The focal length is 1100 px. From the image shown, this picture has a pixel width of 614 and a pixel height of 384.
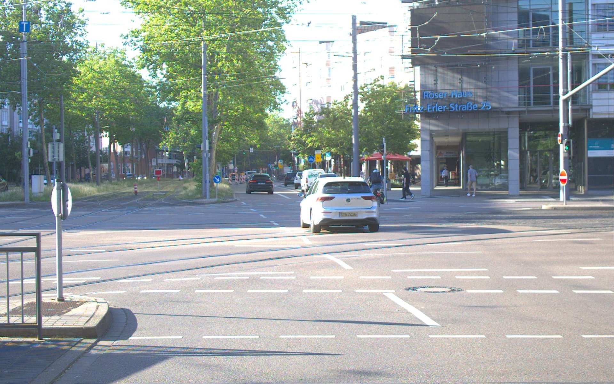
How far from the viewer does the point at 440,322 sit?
11429 millimetres

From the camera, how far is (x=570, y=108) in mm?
61946

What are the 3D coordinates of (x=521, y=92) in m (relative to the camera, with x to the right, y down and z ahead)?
(12.38, -5.44, 62.62)

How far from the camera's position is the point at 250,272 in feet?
56.5

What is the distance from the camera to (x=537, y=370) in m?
8.60

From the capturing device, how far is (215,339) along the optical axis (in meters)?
10.2

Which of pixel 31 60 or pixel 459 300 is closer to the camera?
pixel 459 300

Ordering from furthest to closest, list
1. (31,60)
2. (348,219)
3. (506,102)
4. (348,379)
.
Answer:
(31,60)
(506,102)
(348,219)
(348,379)

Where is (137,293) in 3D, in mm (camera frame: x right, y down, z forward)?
(-2160, 1348, 14133)

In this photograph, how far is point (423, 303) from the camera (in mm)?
13098

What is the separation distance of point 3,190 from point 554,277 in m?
56.2

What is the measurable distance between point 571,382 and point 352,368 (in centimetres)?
169

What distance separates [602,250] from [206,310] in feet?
35.7

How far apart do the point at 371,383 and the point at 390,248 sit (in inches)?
564

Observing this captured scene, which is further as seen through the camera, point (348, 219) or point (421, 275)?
point (348, 219)

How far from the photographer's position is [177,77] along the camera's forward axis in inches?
2877

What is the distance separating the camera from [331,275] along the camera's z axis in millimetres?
16590

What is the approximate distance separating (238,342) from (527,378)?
289 centimetres

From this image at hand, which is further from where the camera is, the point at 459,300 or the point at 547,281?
the point at 547,281

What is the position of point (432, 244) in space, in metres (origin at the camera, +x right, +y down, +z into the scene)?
(2.70, 1.20, 23.21)

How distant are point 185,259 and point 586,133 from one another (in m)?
50.6

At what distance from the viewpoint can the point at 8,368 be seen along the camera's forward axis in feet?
28.3

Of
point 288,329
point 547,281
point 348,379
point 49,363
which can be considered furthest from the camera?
point 547,281
